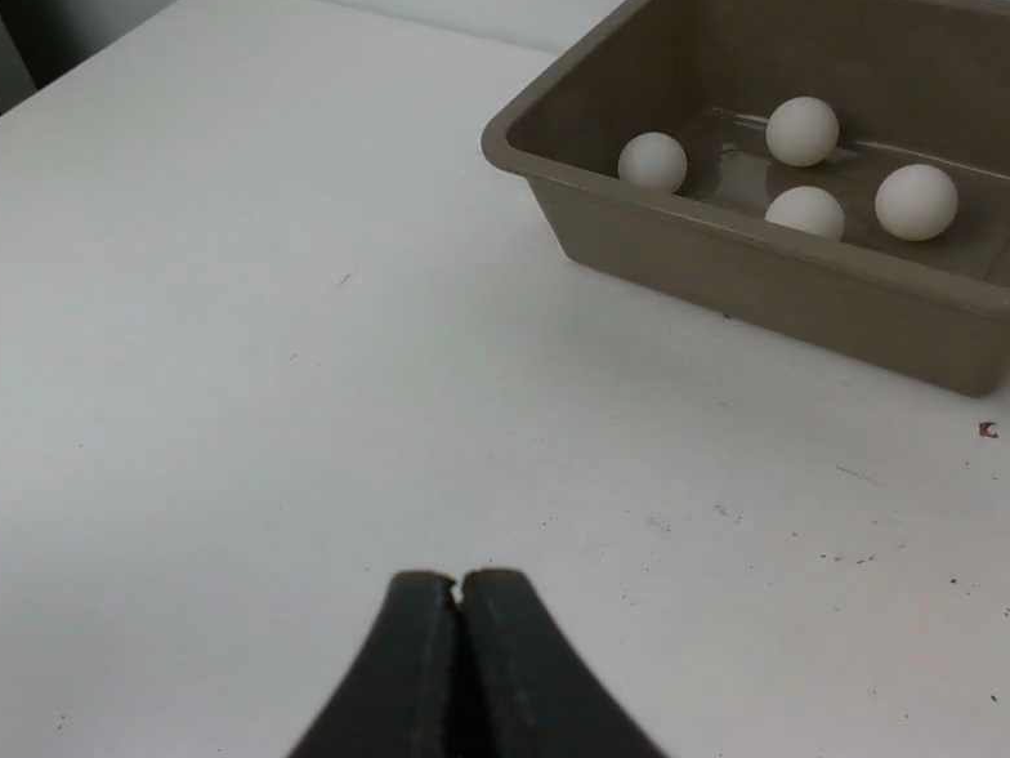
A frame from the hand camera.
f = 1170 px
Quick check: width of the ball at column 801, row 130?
3.9 centimetres
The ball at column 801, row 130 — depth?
66.5 centimetres
